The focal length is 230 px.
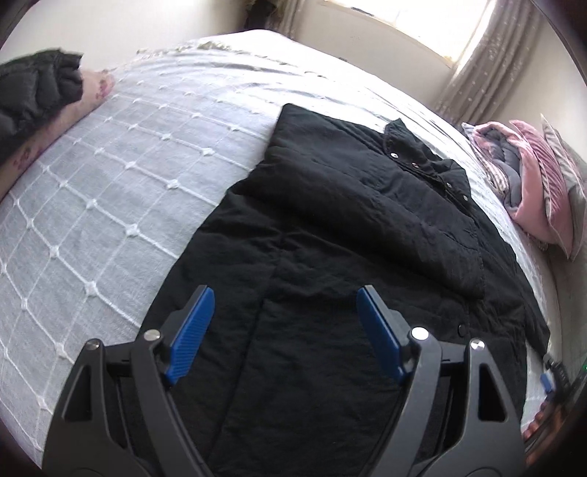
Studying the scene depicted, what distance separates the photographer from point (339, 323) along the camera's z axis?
0.160 meters

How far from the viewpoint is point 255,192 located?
203 mm

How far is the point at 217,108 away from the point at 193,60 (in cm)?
32.5

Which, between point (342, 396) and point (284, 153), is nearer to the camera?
point (342, 396)

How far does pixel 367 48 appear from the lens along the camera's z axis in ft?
4.992

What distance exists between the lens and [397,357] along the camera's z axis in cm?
6.4

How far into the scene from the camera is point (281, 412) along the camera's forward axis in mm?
112

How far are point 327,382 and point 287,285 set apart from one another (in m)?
0.080

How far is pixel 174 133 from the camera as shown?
261mm

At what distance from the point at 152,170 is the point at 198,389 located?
0.223 m

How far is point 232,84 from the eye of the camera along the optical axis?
388mm

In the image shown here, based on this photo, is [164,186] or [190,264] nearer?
[190,264]

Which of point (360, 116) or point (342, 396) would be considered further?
point (360, 116)

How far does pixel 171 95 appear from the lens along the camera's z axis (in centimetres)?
31.7

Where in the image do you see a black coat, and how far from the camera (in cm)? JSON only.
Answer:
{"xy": [330, 228], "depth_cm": 20.0}

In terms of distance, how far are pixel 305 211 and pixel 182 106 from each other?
11.17 inches

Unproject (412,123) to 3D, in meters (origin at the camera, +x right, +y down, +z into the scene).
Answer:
(0.415, -0.355, 0.595)

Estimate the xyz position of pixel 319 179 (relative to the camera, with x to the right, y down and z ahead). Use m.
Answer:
(0.032, -0.050, 0.209)
